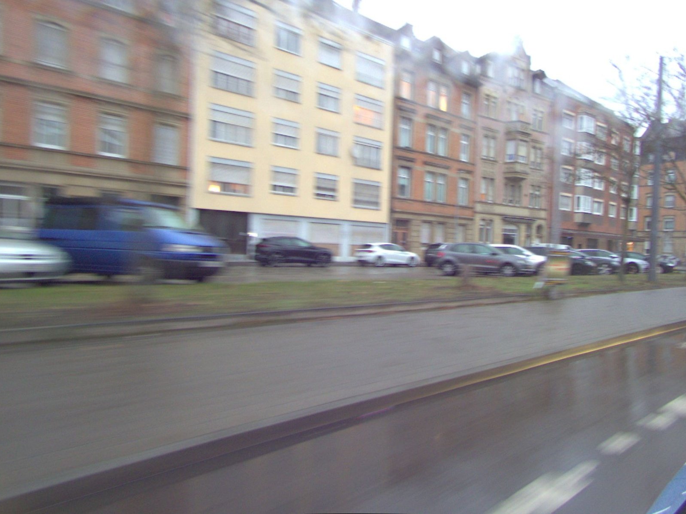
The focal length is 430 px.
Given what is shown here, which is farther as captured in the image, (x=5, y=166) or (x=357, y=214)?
(x=357, y=214)

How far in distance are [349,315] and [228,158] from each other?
18.3m

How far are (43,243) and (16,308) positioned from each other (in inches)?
112

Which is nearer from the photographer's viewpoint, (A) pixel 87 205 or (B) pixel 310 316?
(B) pixel 310 316

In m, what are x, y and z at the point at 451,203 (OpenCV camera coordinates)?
(8.71, -4.14, 33.81)

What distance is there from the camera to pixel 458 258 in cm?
1790

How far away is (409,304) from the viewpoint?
8338mm

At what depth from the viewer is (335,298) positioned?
807 centimetres

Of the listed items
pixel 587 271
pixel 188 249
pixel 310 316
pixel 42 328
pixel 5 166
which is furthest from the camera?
pixel 587 271

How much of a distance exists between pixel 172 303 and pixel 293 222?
19639 millimetres

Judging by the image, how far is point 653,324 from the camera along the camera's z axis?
26.5ft

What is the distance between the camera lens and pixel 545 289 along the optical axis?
10.9 metres

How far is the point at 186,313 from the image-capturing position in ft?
20.5

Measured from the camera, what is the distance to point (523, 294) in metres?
10.4

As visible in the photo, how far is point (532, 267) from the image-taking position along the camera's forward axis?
1882 cm

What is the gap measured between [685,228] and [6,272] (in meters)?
76.8

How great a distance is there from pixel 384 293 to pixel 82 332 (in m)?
5.45

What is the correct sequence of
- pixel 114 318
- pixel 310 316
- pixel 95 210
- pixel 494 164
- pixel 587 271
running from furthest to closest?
1. pixel 494 164
2. pixel 587 271
3. pixel 95 210
4. pixel 310 316
5. pixel 114 318

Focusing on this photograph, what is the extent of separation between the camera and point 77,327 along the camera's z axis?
5.36 meters

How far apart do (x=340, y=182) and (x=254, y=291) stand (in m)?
19.8

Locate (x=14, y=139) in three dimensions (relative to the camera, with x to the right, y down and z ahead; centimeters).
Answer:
(-1374, -476, 1832)

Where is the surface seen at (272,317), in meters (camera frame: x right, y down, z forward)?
(-1.10, 0.91, 6.75)

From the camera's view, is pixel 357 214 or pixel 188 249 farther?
pixel 357 214
